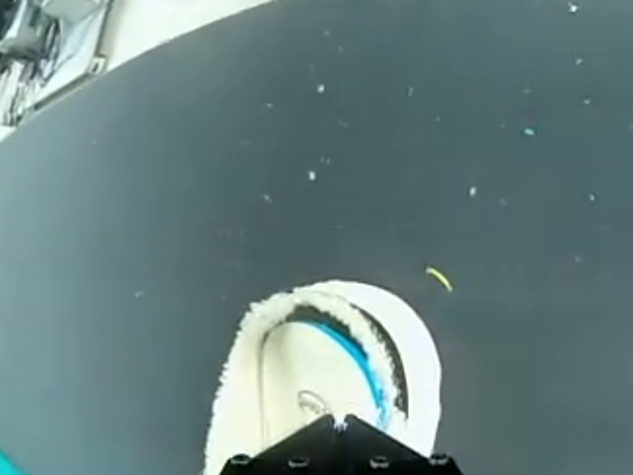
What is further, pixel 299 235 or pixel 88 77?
pixel 88 77

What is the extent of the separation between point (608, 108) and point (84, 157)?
323 millimetres

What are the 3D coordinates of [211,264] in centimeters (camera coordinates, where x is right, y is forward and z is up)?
(-5.4, 20.9, -1.4)

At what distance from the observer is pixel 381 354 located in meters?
0.12

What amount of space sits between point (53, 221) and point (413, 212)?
0.28 meters

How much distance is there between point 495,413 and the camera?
146mm

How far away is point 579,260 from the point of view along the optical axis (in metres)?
0.14

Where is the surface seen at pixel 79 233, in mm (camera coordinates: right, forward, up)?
(-175, 269, 6)

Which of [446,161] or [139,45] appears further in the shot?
[139,45]

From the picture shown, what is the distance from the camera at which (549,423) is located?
13.6 cm

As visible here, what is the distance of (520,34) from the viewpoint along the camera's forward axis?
0.487 ft

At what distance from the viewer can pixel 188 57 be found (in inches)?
9.03

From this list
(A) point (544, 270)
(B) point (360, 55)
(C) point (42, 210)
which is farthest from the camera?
(C) point (42, 210)

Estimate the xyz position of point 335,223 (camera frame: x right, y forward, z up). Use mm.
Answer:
(8, 181, 6)

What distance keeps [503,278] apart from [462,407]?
0.183ft

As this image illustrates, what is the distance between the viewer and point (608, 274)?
5.14 inches

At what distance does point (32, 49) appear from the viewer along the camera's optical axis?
1564 mm

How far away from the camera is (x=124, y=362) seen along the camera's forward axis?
240mm

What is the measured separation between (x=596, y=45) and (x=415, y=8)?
0.09 meters

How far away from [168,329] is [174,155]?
100 millimetres

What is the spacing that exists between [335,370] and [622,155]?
0.14 meters

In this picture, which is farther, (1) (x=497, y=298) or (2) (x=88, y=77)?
(2) (x=88, y=77)

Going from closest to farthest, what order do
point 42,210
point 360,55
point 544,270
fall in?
point 544,270, point 360,55, point 42,210
